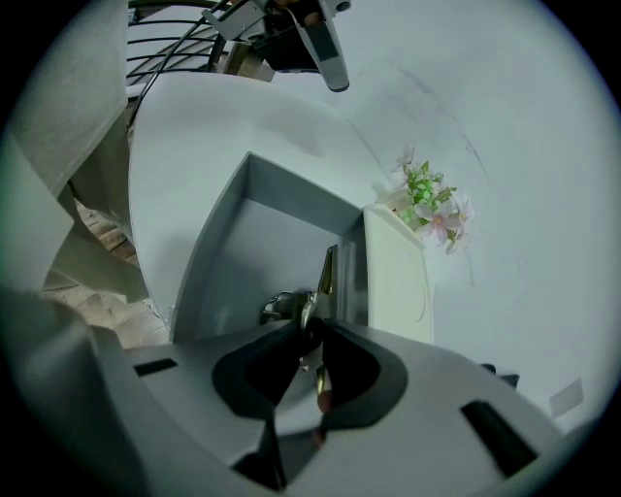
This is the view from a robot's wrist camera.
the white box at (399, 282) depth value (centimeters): 13.2
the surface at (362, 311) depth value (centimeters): 12.3
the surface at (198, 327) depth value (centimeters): 8.5
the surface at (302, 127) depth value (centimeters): 25.6
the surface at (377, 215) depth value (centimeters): 14.2
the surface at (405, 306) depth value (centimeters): 12.7
